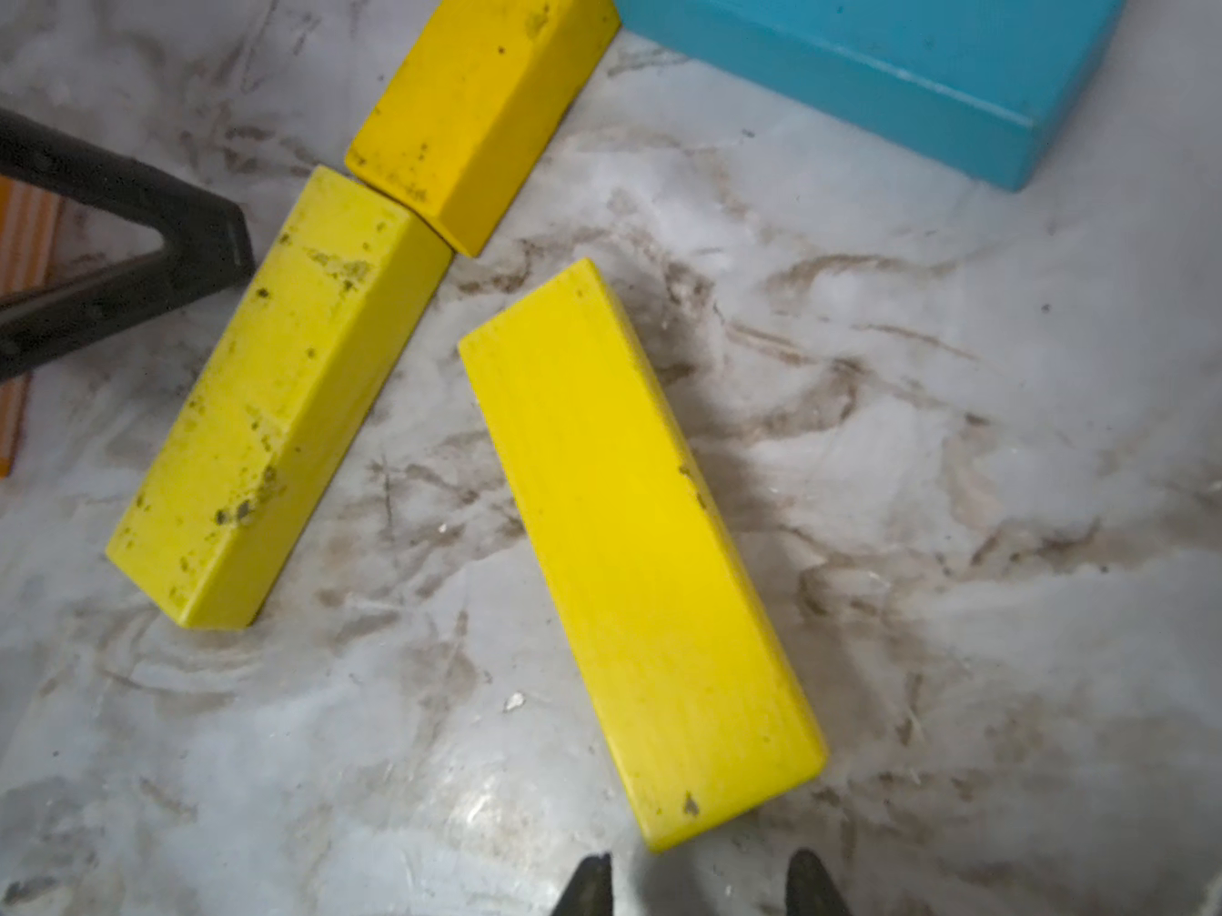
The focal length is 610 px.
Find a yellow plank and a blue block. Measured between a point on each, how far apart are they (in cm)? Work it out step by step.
Yellow plank: pixel (704, 713), depth ≈ 9.0 cm
Blue block: pixel (959, 76), depth ≈ 9.6 cm
Difference across the image ≈ 10.0 cm
Depth difference = 9.6 − 9.0 = 0.6 cm
Total distance = √(difference across the image² + depth difference²) = √(10.0² + 0.6²) = 10.0 cm
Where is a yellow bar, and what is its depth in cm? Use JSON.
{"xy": [449, 145], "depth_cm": 12.0}
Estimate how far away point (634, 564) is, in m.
0.096
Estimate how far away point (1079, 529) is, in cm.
9.5
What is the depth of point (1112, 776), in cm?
8.9
